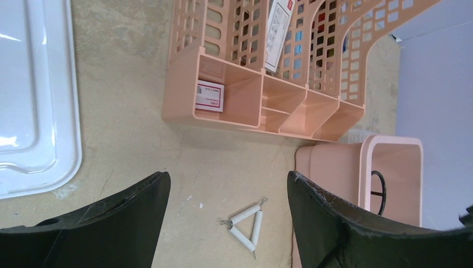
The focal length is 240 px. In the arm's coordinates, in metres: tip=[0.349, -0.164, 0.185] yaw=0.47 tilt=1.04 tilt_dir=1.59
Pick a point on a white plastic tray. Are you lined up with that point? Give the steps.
White plastic tray: pixel (40, 131)
Going straight down, the gripper lands at: (147, 163)
Gap right in the picture ≈ -0.100 m
Gap up in the picture ≈ 0.032 m
Picture right, in the arm's axes = (cos(yaw), sin(yaw)) = (cos(0.47), sin(0.47)) = (0.892, 0.453)
Picture up, in the arm's axes = (-sin(yaw), cos(yaw)) = (-0.453, 0.892)
Move = gap right × picture right + gap up × picture up = -0.100 × (0.892, 0.453) + 0.032 × (-0.453, 0.892) = (-0.104, -0.017) m
New position = tip + move = (0.349, -0.164) + (-0.104, -0.017) = (0.245, -0.181) m
Length of the move = √((-0.104)² + (-0.017)²) = 0.105 m
Lined up (within 0.02 m)? 0.105 ≥ 0.02, so no
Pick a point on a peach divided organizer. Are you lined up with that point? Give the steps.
Peach divided organizer: pixel (317, 76)
Going straight down, the gripper lands at: (147, 163)
Gap right in the picture ≈ 0.263 m
Gap up in the picture ≈ 0.142 m
Picture right, in the arm's axes = (cos(yaw), sin(yaw)) = (cos(0.47), sin(0.47)) = (0.892, 0.453)
Picture up, in the arm's axes = (-sin(yaw), cos(yaw)) = (-0.453, 0.892)
Move = gap right × picture right + gap up × picture up = 0.263 × (0.892, 0.453) + 0.142 × (-0.453, 0.892) = (0.170, 0.246) m
New position = tip + move = (0.349, -0.164) + (0.170, 0.246) = (0.519, 0.082) m
Length of the move = √(0.170² + 0.246²) = 0.299 m
Lined up (within 0.02 m)? 0.299 ≥ 0.02, so no
